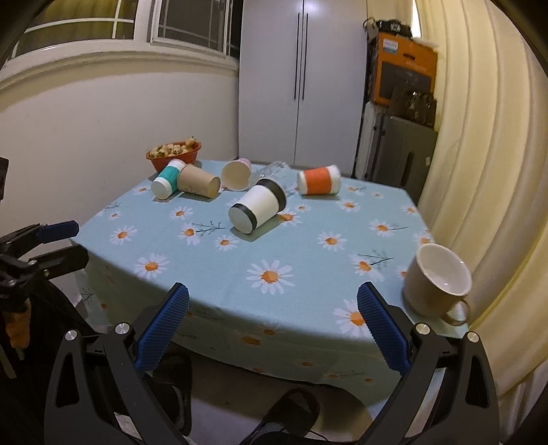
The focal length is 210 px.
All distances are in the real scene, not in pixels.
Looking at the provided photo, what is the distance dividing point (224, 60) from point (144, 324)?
66.68 inches

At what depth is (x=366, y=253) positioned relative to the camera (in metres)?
0.33

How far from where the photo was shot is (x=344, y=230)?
38.1cm

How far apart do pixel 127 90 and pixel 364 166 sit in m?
1.52

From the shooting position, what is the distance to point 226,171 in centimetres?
47.5

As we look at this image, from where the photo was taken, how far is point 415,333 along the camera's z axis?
0.06 meters

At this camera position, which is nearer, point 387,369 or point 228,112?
point 387,369

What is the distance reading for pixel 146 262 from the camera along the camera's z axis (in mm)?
292

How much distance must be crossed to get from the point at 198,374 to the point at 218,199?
506 mm

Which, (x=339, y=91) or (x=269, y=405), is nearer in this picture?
(x=269, y=405)

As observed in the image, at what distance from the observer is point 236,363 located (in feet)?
1.18

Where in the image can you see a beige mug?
(437, 282)

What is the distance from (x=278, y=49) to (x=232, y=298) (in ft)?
5.73

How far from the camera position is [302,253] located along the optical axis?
32.7cm

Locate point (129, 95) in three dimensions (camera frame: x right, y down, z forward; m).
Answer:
(-0.588, -0.549, 0.593)

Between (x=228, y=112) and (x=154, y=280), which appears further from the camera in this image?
(x=228, y=112)

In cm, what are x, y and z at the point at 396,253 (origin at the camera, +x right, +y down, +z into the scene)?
(22.5, 4.7, 32.8)

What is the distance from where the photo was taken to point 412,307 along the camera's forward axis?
225mm
